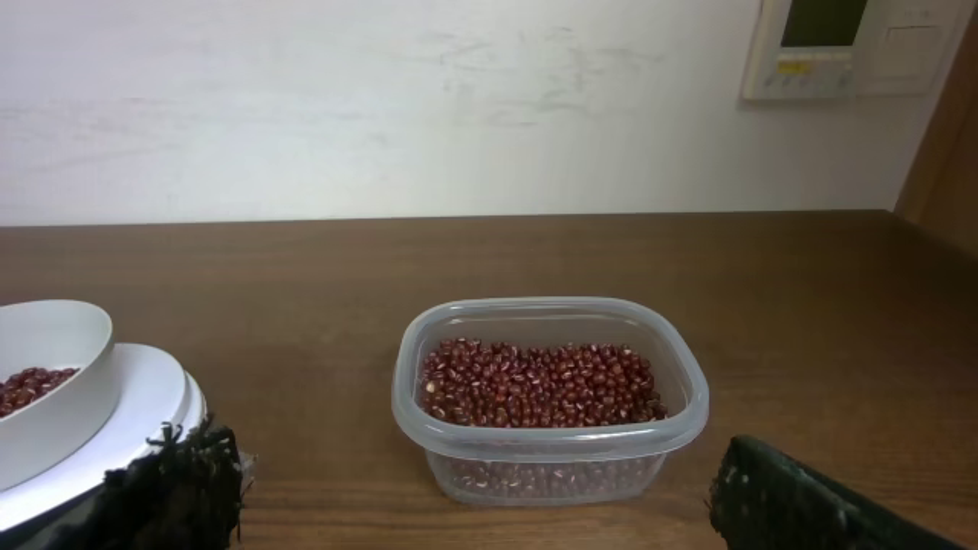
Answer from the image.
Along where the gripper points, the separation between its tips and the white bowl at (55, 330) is 7.3 in.
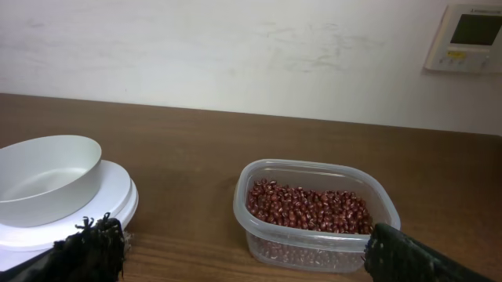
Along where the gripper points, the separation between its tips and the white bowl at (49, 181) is 7.2 in.
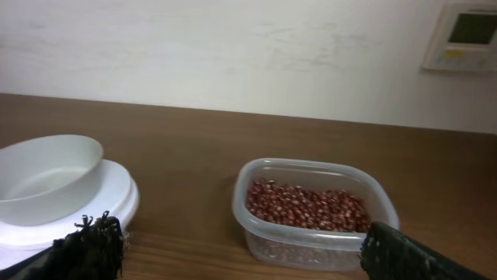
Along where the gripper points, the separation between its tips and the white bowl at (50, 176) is 7.6 in.
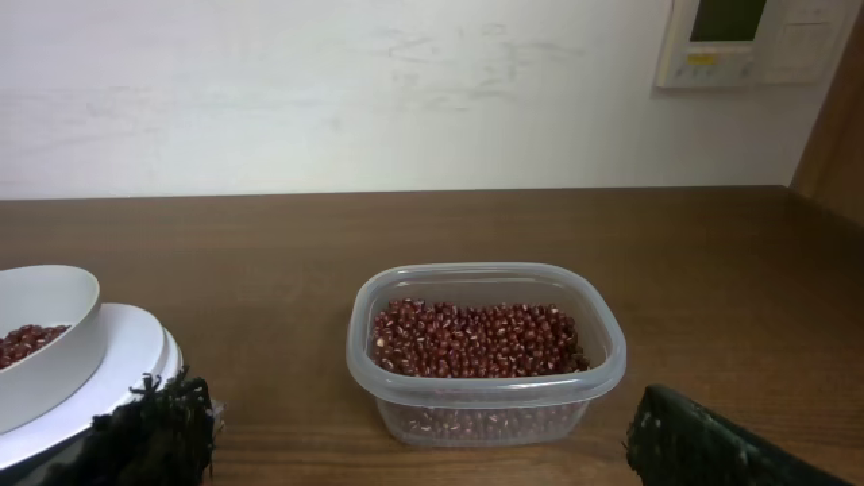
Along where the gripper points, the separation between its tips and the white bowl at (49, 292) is 7.3 in.
